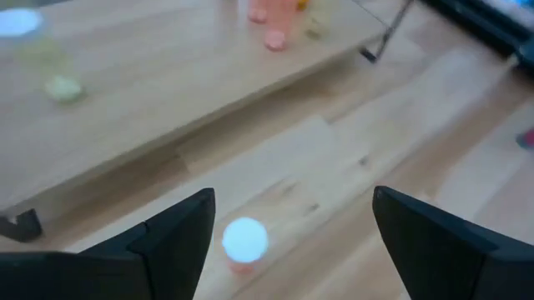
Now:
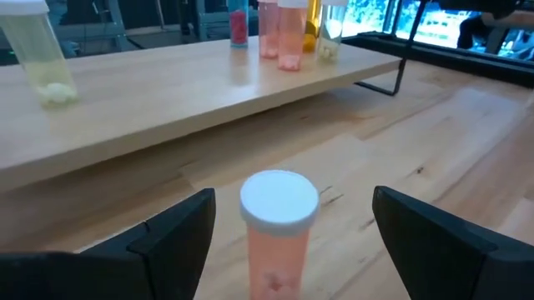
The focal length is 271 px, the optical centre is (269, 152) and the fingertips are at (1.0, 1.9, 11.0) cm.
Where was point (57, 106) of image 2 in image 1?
[67, 102]
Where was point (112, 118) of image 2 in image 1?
[121, 123]
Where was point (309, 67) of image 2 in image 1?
[295, 44]
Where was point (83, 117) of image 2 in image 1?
[95, 120]
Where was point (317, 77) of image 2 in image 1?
[298, 64]
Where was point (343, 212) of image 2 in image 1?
[297, 197]
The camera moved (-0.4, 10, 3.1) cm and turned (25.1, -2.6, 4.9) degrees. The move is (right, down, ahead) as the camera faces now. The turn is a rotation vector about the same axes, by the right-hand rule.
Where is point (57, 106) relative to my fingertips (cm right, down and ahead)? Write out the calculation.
Same point in image 1: (67, 102)
Lens distortion: small
Without the rotation = (67, 102) rotated by (-25.1, 2.6, -4.9) degrees = (82, 240)
Disparity in y = 240 - 106 = 134 px
Pixels from centre = 240 - 152 = 88 px
Depth = (focal length * move down - pixels from centre * move ahead) / disparity = (271 * 10 - 88 * 3.1) / 134 = (2710 - 272.8) / 134 = 2437.2 / 134 = 18.2 cm
Right of the camera ≈ -14.4 cm
Down from the camera ≈ -3.2 cm
From the fingertips = (right, down, depth) - fingertips = (-14.4, -3.2, 18.2) - (1.0, 1.9, 11.0) = (-15.4, -5.1, 7.2) cm
Would closing now pinch that exact spot? no
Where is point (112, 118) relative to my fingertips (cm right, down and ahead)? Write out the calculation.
Same point in image 1: (121, 123)
Lens distortion: small
Without the rotation = (121, 123) rotated by (-25.1, 2.6, -4.9) degrees = (132, 258)
Disparity in y = 258 - 118 = 140 px
Pixels from centre = 258 - 152 = 106 px
Depth = (focal length * move down - pixels from centre * move ahead) / disparity = (271 * 10 - 106 * 3.1) / 140 = (2710 - 328.6) / 140 = 2381.4 / 140 = 17.0 cm
Right of the camera ≈ -10.0 cm
Down from the camera ≈ -2.2 cm
From the fingertips = (right, down, depth) - fingertips = (-10.0, -2.2, 17.0) - (1.0, 1.9, 11.0) = (-11.0, -4.1, 6.0) cm
Would closing now pinch that exact spot? no
